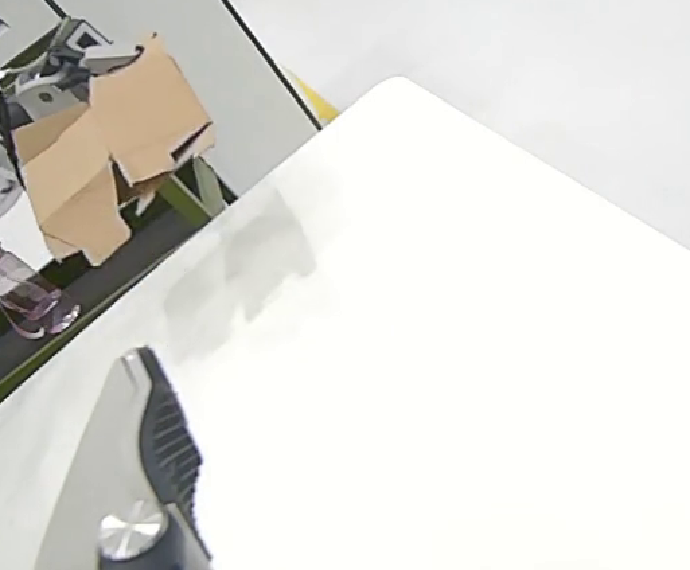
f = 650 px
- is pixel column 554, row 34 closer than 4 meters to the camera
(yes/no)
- Yes.
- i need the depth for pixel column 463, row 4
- 2.26 meters.
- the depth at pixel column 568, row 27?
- 1.79 meters.
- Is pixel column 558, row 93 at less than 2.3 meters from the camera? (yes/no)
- Yes.
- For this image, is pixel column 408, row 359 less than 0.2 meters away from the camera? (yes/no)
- No.
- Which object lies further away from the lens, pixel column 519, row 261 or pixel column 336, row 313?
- Pixel column 336, row 313.
